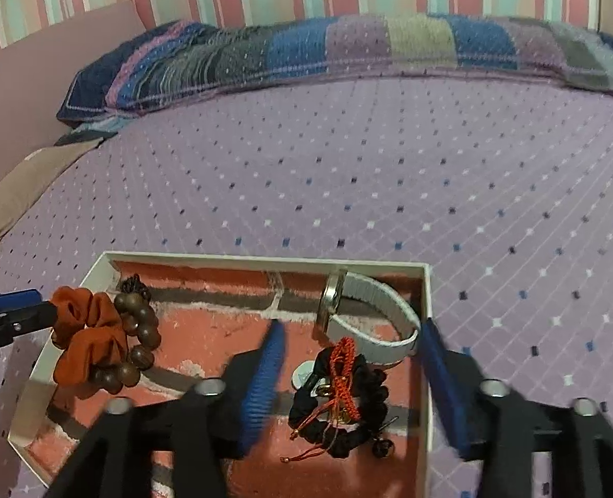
> What's the distance from my viewpoint to the point at [278, 15]? Report lengths in cm. Return JSON.
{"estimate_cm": 119}
> how far is it the point at [584, 31] to the point at [259, 184]
Report lengths in cm. Return JSON.
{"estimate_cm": 135}
> please estimate depth for the point at [259, 184]
Report lengths in cm. Return JSON.
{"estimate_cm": 40}
> Tell me the distance from the viewpoint to the point at [574, 263]. Report lengths in cm. Return JSON.
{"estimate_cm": 22}
> Measure how far the point at [216, 294] and the point at [126, 91] are from each other. Report lengths in cm. Return JSON.
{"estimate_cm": 105}
> the point at [584, 31] or the point at [599, 232] nearer to camera
Return JSON.
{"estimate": "point at [599, 232]"}
> Can you tell me whether the point at [216, 294] or the point at [126, 91] is closer to the camera? Return JSON.
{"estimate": "point at [216, 294]"}
